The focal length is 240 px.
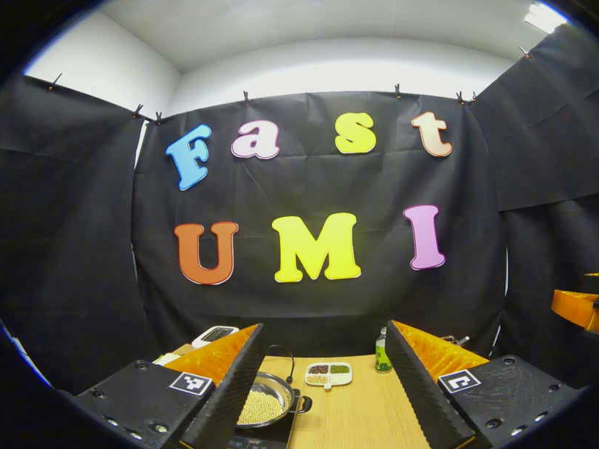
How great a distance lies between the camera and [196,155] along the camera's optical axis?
1.014 meters

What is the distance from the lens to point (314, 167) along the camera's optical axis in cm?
95.6

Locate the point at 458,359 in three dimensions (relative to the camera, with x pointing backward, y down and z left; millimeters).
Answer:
(-75, 75, -74)

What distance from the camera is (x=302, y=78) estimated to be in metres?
1.205

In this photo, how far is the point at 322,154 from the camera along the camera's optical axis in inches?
37.84

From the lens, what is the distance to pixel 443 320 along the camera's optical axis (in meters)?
0.793

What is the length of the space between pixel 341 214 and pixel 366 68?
108.2cm

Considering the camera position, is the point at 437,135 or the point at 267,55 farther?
the point at 267,55

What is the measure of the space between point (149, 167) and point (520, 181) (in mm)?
1791

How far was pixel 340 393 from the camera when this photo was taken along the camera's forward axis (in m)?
0.511

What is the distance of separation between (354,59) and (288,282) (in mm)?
1545

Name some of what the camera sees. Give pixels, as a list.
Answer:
- induction cooktop (258, 442)

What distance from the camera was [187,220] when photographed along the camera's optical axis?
97.6 centimetres

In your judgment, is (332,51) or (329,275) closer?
(329,275)

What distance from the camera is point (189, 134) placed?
1.035 meters

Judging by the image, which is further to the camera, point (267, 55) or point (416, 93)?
point (267, 55)

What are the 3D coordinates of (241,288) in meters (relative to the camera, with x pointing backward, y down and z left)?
(-0.912, 0.294, 0.243)

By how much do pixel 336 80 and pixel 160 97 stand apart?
121.6 centimetres
